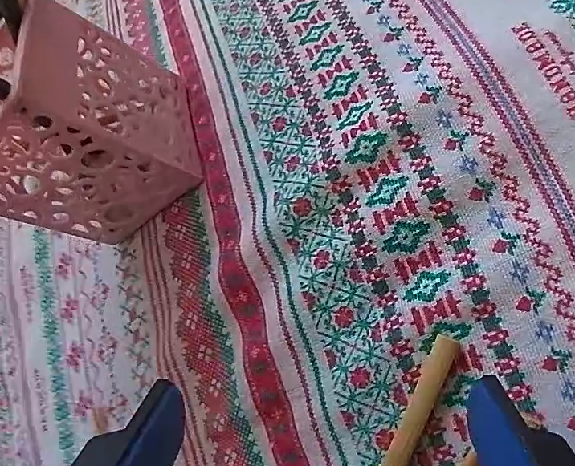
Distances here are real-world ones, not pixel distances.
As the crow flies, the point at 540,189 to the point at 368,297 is 65 mm.
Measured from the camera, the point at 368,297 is 158 mm away.
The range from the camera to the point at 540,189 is 133 mm.
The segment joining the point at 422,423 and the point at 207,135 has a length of 155 mm.
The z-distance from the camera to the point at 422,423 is 134 mm.
